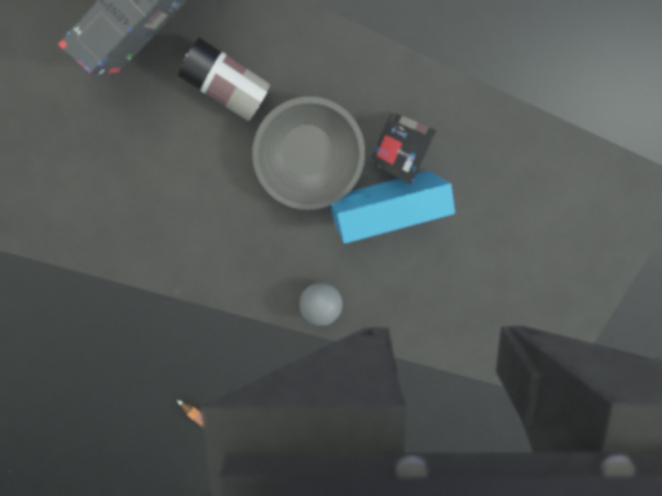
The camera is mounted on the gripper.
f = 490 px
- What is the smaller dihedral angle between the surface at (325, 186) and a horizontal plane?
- 44 deg
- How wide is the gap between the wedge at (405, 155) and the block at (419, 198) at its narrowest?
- 0.8 cm
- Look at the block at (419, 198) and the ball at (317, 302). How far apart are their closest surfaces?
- 5.3 cm
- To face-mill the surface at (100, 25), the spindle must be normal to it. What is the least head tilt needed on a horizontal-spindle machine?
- 90 deg
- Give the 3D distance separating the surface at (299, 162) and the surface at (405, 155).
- 9.1 cm
